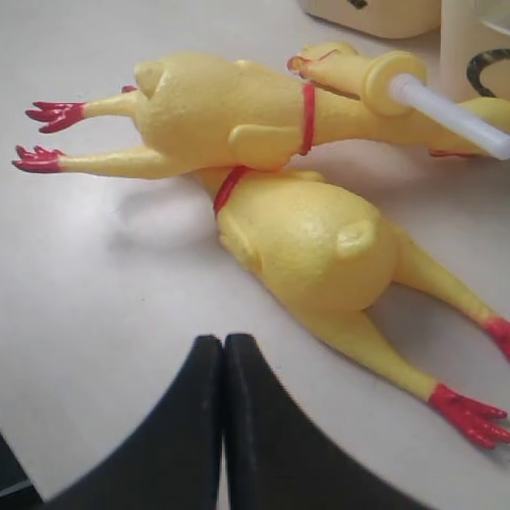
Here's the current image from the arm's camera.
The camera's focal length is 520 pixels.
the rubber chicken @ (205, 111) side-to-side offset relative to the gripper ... left: 0.8 cm
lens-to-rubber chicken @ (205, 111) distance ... 33.2 cm
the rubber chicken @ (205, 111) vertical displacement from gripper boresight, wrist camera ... up: 2.9 cm
